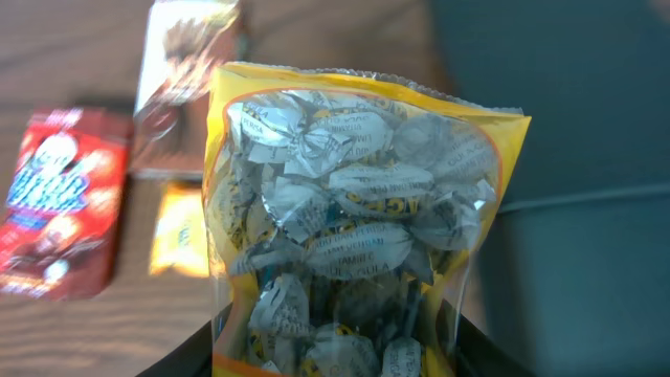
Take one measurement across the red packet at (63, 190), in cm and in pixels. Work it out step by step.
Real span ≈ 14.0 cm
Opposite edges: (48, 298), (76, 109)
Span in pixels = √((76 - 48)² + (298 - 109)²) = 191 px
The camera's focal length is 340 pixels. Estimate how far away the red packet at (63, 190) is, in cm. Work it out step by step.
Depth = focal length · real span / span in pixels = 340 · 14.0 / 191 = 24.9 cm
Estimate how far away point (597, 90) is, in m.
0.246
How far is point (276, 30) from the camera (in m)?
0.305
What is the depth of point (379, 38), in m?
0.301
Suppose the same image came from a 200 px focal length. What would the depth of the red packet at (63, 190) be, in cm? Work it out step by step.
Depth = focal length · real span / span in pixels = 200 · 14.0 / 191 = 14.7 cm
